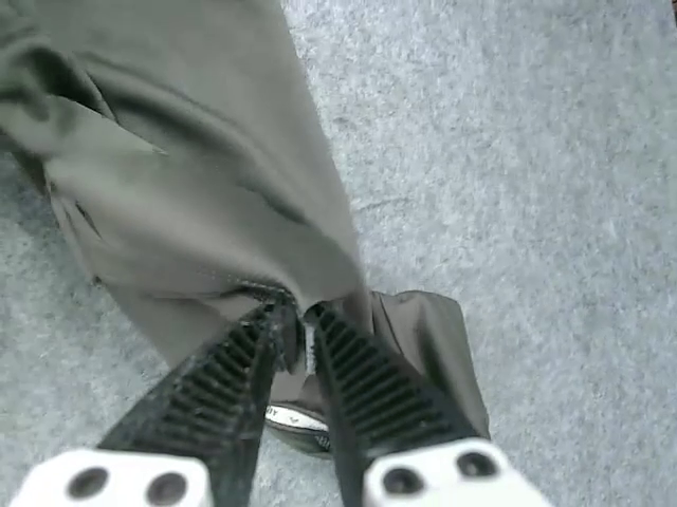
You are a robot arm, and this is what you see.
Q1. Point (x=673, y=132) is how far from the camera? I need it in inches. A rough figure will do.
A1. 13 in

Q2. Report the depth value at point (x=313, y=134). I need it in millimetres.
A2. 249 mm

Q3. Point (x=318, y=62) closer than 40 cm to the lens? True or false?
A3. true

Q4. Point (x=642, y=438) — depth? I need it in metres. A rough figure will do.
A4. 0.36 m

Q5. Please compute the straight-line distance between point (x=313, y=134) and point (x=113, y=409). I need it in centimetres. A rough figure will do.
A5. 17 cm

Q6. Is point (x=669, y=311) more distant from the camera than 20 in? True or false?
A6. false

